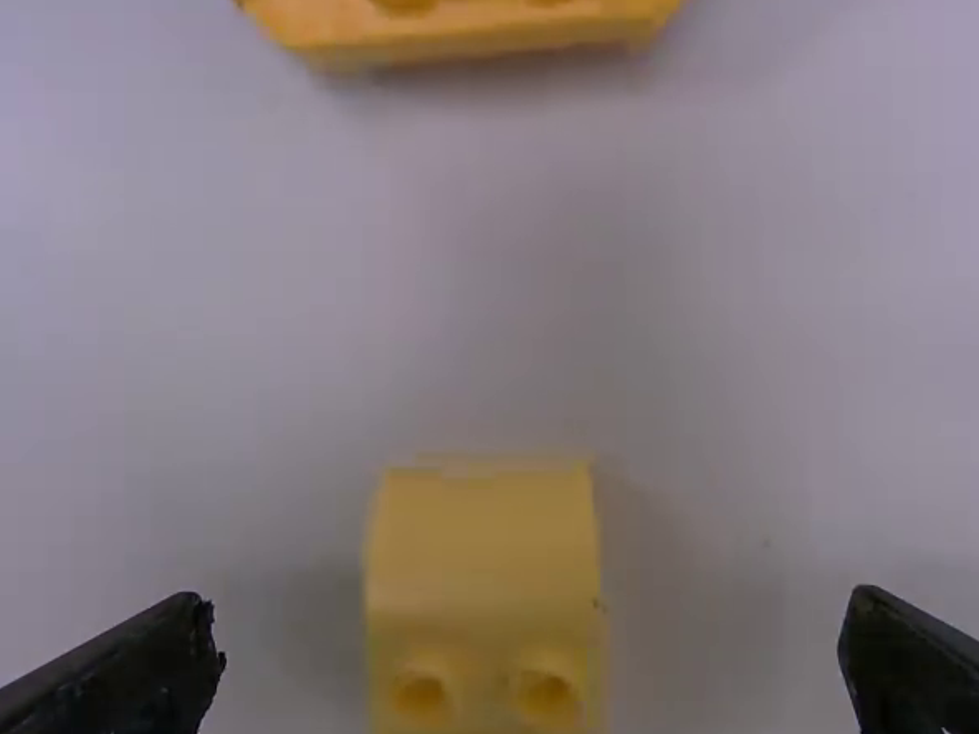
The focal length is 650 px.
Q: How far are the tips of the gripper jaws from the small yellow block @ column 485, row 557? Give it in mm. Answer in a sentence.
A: The small yellow block @ column 485, row 557 lies roughly 20 mm from the fingertips.
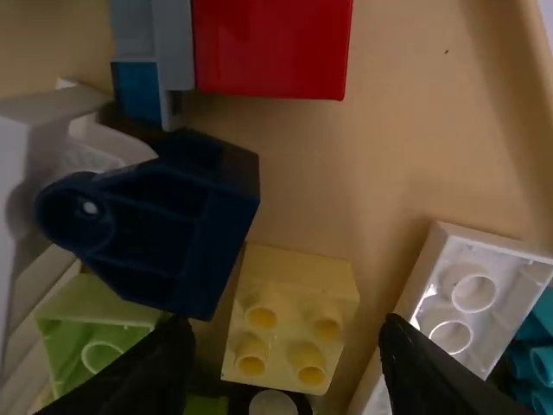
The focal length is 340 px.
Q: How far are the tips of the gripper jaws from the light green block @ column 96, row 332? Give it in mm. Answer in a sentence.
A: The light green block @ column 96, row 332 lies roughly 50 mm from the fingertips.
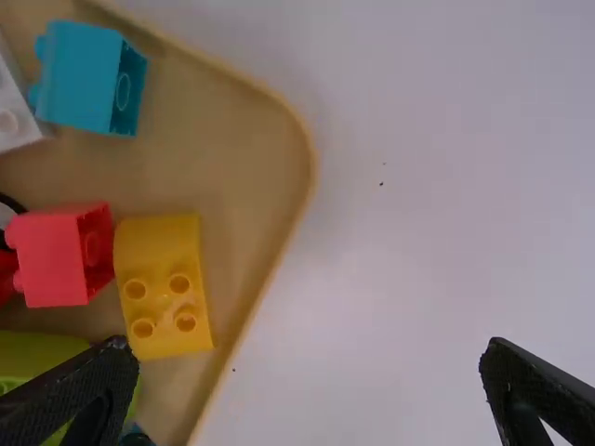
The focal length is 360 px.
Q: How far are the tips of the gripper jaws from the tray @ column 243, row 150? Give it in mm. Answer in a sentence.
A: The tray @ column 243, row 150 lies roughly 94 mm from the fingertips.
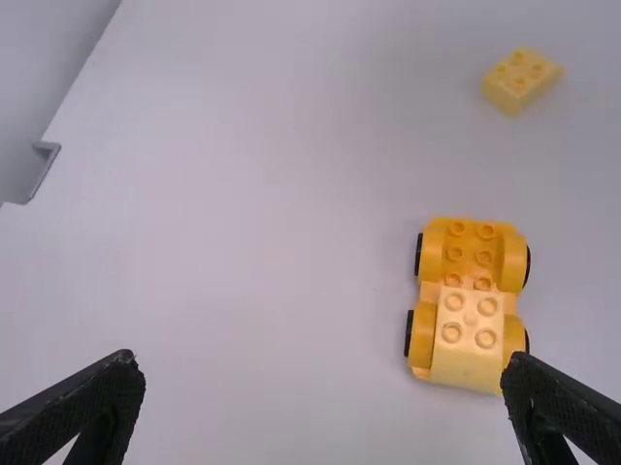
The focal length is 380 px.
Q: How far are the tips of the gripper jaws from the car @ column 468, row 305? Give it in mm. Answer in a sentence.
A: The car @ column 468, row 305 lies roughly 122 mm from the fingertips.
